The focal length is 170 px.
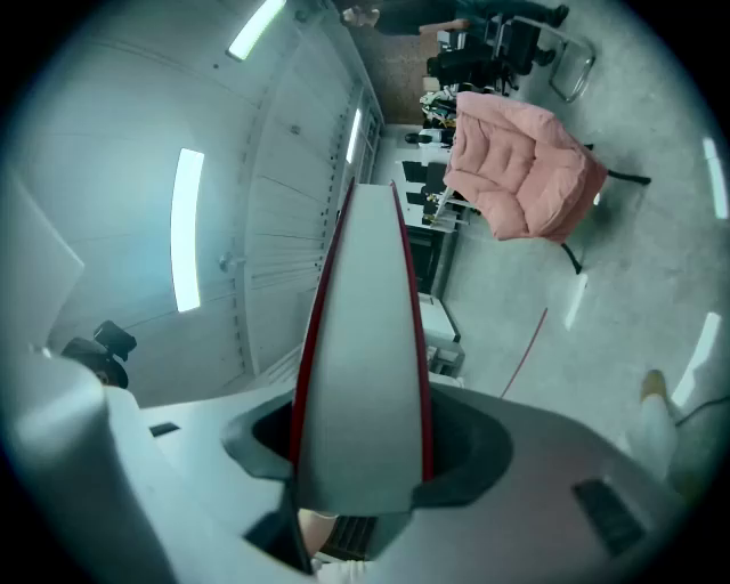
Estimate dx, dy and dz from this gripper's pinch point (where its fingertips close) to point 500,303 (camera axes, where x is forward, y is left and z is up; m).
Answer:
(1.439, -1.404, -0.056)

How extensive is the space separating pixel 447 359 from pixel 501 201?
210.1 centimetres

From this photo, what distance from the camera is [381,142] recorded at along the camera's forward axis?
4077mm

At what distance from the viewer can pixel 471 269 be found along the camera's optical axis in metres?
2.67

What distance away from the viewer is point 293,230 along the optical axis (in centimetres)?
256.2

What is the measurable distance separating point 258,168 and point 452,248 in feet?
14.11

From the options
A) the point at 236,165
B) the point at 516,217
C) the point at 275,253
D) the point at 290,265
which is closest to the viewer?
the point at 516,217

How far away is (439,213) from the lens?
3028 mm

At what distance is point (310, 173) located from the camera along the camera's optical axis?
2509 mm

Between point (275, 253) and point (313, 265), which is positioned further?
point (313, 265)

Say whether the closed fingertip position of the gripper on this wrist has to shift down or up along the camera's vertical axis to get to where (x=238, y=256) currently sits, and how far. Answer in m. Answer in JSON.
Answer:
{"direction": "up", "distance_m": 0.473}

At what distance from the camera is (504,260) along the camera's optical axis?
5.281 feet

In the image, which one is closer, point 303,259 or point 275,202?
point 275,202

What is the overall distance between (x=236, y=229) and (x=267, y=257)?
0.62m

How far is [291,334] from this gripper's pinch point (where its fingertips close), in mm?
3436

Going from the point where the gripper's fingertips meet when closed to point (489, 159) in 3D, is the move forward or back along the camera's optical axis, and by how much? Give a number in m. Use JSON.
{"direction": "forward", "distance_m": 0.657}

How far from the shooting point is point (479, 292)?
215.6 centimetres

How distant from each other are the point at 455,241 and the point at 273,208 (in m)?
4.08

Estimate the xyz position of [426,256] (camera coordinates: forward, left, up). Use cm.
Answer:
(460.3, -165.7, 104.0)

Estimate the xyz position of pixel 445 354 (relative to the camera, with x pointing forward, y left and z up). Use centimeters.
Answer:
(220.9, -109.7, -84.2)

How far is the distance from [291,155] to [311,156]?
534 mm

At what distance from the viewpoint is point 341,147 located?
295.9 centimetres

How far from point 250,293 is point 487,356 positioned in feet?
9.00

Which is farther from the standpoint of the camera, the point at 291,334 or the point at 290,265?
the point at 291,334

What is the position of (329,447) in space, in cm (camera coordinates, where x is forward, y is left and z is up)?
(6.0, 1.6, -6.7)

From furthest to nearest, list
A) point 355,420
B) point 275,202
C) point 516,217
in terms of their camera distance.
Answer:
point 275,202 > point 516,217 > point 355,420

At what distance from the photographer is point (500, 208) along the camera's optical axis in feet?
2.35
